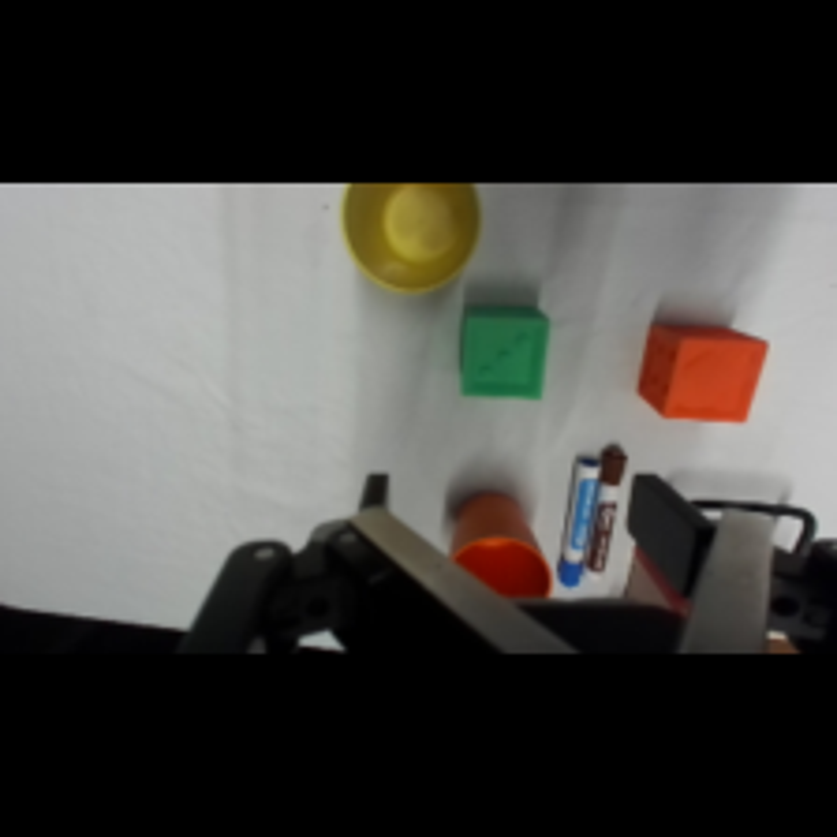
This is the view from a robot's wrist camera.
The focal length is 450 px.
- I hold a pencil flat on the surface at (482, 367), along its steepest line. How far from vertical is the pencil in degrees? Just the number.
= 88
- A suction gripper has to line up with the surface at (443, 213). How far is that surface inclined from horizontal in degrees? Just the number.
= 2
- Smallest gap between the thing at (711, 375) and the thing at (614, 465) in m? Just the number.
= 0.050
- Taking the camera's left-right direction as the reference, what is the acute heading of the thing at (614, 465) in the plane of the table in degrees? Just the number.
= 88
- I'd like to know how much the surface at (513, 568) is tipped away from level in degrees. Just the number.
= 59
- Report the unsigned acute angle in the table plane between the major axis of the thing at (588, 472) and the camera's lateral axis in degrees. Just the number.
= 87
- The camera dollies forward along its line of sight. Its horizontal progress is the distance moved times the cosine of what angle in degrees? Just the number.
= 70
